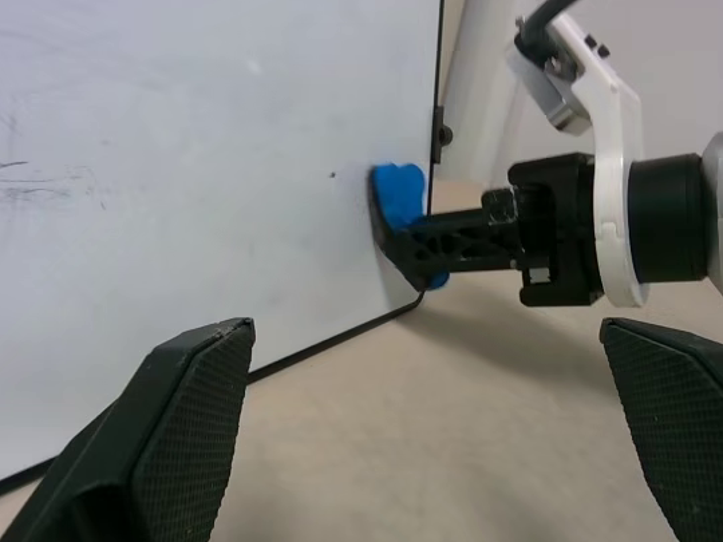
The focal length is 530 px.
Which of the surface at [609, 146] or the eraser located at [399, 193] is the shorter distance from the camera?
The surface at [609, 146] sits closer.
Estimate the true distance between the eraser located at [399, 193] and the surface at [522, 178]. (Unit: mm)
65 mm or so.
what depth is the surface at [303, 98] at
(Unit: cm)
Somewhere near 20.1 cm.
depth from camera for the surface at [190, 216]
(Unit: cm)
Roughly 17.0 cm.
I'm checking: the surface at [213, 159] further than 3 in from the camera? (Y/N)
Y.
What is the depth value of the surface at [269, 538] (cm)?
About 14.8 cm from the camera.
